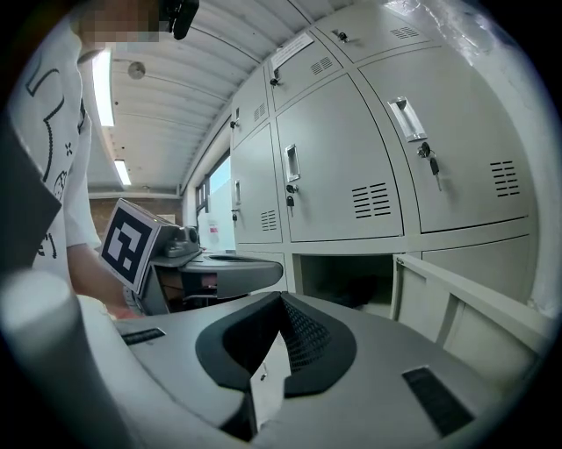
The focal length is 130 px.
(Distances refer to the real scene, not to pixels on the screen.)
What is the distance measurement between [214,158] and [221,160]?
16.0 cm

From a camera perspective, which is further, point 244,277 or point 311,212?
point 311,212

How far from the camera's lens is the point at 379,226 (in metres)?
0.213

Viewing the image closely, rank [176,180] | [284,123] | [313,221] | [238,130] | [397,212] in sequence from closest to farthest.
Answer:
[397,212]
[313,221]
[284,123]
[238,130]
[176,180]

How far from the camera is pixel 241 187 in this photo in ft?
1.701

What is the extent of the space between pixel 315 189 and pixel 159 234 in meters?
0.296

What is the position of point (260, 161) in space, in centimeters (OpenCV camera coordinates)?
(-7.3, -21.7, 43.8)

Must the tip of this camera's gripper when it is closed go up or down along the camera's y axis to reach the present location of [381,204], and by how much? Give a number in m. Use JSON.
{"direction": "up", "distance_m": 0.088}

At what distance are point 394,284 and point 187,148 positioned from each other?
138.68 inches

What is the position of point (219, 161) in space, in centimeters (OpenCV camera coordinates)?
(-133.7, -133.3, 255.2)

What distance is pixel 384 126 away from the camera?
18.7 centimetres

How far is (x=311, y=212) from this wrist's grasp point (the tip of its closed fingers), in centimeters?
23.5

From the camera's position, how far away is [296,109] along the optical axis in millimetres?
324

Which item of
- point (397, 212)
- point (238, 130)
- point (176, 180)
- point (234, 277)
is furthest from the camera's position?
point (176, 180)

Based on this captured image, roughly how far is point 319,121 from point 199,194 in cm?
422.3

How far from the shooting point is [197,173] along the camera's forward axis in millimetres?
2856

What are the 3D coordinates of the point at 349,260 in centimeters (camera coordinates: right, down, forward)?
(34.5, 18.6, 61.8)

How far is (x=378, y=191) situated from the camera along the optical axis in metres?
0.212

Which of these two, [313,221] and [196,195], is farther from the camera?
[196,195]

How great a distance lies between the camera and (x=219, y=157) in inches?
95.52

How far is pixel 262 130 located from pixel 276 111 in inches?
3.32

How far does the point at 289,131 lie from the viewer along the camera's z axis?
1.137 feet

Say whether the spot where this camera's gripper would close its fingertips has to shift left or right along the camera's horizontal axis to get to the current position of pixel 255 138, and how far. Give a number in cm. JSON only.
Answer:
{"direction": "left", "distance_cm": 9.0}

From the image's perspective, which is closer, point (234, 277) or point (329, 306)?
point (329, 306)

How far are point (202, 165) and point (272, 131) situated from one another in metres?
2.960

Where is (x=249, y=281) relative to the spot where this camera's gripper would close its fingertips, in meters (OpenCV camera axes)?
(-0.020, -0.003, 0.002)

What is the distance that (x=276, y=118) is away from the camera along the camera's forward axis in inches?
15.06
